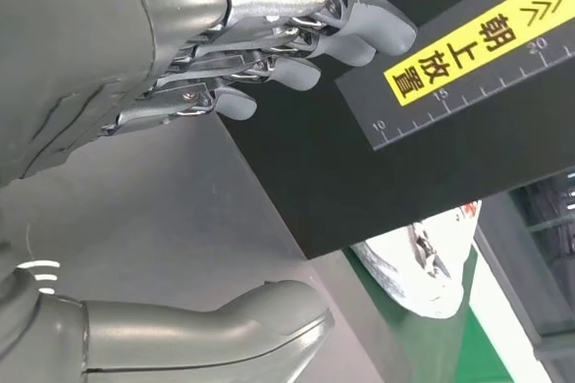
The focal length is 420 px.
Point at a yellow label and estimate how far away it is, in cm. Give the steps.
Location: (547, 4)
Edges: (474, 18), (495, 58)
Apparent span = √((495 − 474)² + (58 − 18)²) = 45 px
Real span ≈ 2.3 cm
Distance = focal length × real span ÷ apparent span = 420 × 2.3 ÷ 45 = 21.5 cm
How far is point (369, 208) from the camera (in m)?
0.290
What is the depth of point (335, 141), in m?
0.283
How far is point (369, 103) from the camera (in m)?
0.260
